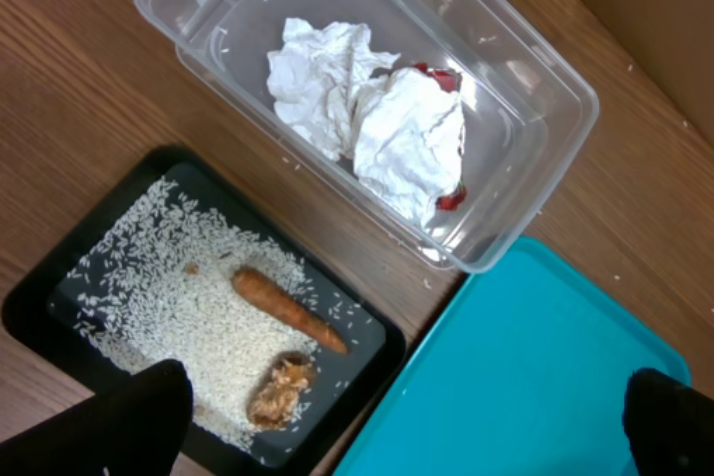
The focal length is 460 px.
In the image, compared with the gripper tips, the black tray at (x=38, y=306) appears higher.
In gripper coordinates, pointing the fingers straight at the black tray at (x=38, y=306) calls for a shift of 29.9 centimeters to the left and 14.6 centimeters down.
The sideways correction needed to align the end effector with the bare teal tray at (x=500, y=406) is 9.2 centimeters to the right.
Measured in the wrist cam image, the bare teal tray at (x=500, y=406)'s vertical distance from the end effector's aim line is 30.1 centimeters down.
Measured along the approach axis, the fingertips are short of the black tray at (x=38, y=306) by 22.5 centimeters.
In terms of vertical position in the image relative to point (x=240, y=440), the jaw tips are further up.
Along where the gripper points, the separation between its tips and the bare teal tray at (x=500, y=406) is 26.8 centimeters.
